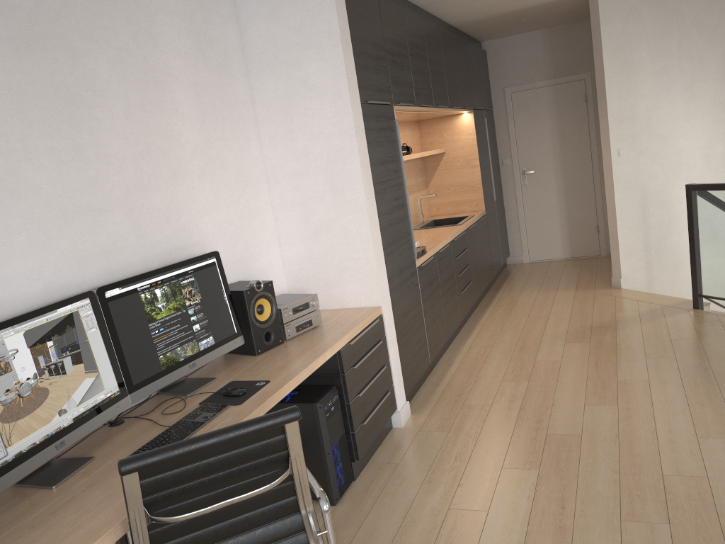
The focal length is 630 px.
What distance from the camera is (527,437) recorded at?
3.37 metres

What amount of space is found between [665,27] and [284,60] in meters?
4.17

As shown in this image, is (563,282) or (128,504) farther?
(563,282)

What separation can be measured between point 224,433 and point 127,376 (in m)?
0.98

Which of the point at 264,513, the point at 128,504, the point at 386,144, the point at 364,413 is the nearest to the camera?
the point at 128,504

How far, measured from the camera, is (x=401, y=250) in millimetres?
4013

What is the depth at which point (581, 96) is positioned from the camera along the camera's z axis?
7182 millimetres

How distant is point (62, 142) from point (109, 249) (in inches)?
17.5

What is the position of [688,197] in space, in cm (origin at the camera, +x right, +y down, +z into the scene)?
(253, -57, 487)

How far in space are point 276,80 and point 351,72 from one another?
1.42 ft

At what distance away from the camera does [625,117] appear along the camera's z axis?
18.9ft

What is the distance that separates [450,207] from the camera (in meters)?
6.77

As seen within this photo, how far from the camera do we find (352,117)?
11.2 ft

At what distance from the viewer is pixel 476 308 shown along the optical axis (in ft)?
20.0

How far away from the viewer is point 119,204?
8.51ft

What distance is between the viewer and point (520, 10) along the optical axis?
5.90 metres

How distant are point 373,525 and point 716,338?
9.59 ft

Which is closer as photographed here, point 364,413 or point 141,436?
point 141,436

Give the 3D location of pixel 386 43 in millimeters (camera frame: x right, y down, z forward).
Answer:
(158, -1480, 4068)

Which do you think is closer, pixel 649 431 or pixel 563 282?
pixel 649 431

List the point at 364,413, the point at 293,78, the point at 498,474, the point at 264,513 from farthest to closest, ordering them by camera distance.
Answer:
the point at 293,78 > the point at 364,413 > the point at 498,474 > the point at 264,513

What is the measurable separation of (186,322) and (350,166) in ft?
4.36

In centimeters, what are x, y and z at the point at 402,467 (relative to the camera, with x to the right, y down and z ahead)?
(21, 102, 326)
